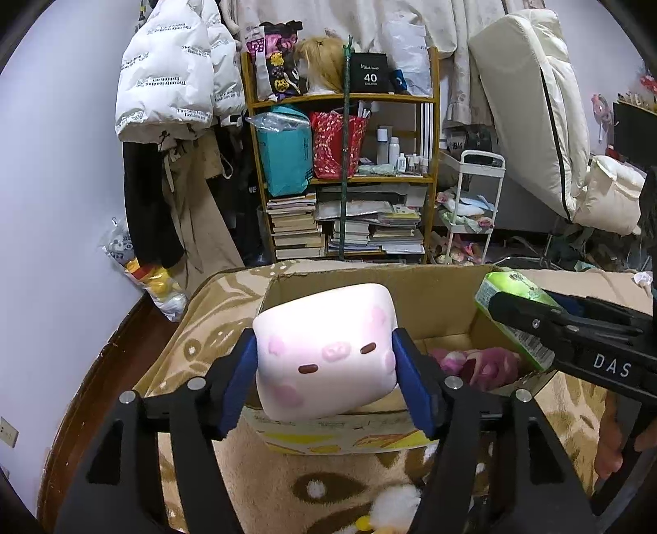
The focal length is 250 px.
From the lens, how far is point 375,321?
0.346 feet

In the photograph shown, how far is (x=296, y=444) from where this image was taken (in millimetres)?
165

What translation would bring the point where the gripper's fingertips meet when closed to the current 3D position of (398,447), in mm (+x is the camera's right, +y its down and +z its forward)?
(65, 122, 43)

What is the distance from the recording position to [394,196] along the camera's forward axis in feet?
3.334

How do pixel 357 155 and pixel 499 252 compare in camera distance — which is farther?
pixel 499 252

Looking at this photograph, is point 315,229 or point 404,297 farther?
point 315,229

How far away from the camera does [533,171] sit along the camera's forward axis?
2.073 ft

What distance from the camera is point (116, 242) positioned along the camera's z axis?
2.265ft

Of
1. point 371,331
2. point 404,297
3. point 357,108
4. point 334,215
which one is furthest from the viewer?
point 334,215

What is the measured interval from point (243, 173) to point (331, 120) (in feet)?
1.406

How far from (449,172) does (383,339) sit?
999 millimetres

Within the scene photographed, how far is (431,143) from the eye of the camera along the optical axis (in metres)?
0.825

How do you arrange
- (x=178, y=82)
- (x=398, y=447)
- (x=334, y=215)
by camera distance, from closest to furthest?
(x=398, y=447) < (x=178, y=82) < (x=334, y=215)

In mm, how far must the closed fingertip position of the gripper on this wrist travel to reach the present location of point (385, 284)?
135

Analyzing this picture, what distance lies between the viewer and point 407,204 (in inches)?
40.35

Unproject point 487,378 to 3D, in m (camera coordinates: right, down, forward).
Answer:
(0.125, 0.086, 0.152)

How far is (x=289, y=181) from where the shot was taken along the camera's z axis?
0.873 m

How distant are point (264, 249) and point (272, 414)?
1.033 metres

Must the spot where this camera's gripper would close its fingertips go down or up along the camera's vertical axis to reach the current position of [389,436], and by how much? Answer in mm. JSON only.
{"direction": "down", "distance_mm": 88}

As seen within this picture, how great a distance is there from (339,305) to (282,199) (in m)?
0.880

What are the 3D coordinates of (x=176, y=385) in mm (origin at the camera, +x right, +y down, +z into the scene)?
(-193, 154, 262)

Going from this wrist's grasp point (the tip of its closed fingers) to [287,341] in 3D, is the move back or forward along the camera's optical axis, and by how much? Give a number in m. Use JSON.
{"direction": "back", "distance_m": 0.026}

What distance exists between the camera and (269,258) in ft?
3.644

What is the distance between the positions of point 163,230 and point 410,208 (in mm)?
975

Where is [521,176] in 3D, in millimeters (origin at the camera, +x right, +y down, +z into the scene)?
(781, -364, 733)

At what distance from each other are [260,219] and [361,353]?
3.213 feet

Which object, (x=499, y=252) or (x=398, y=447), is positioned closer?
(x=398, y=447)
